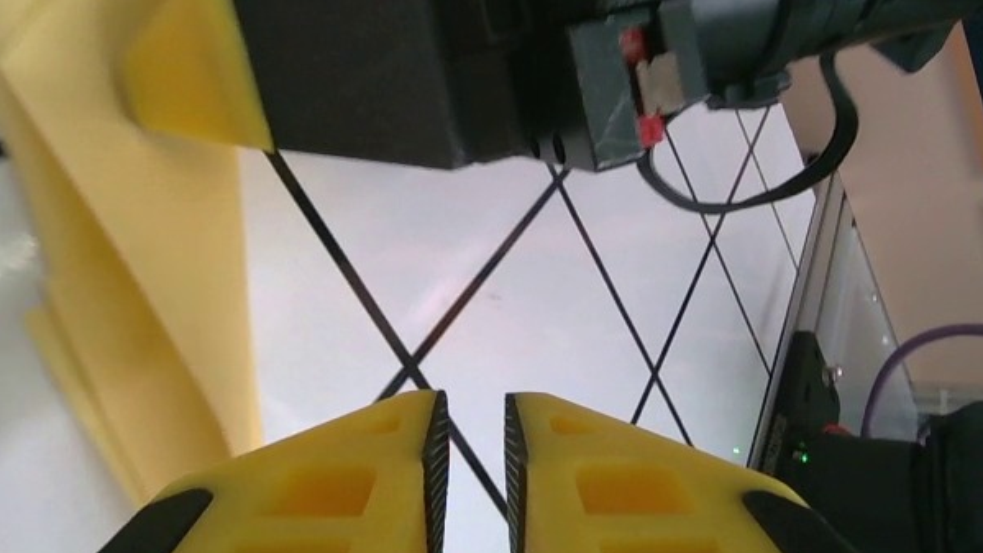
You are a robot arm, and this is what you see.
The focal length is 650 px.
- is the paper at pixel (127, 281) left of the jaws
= yes
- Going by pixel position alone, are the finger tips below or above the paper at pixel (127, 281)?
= below
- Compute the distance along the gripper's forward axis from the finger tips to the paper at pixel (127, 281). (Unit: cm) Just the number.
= 4.1
